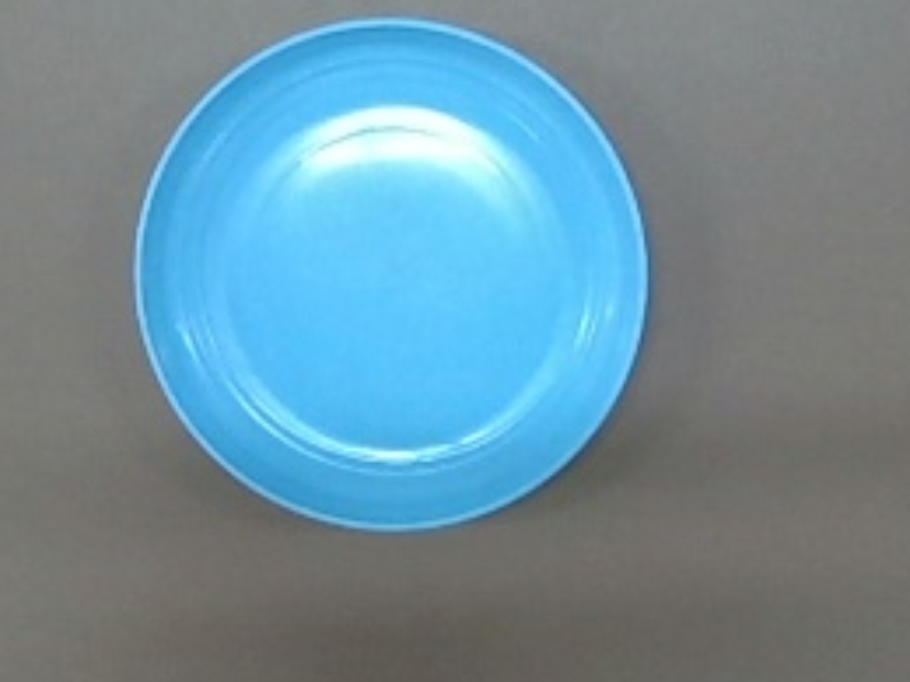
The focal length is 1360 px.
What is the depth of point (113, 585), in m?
0.572
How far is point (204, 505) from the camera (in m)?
0.565
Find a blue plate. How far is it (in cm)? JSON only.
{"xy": [393, 274], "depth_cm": 54.0}
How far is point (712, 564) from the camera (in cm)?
56.3
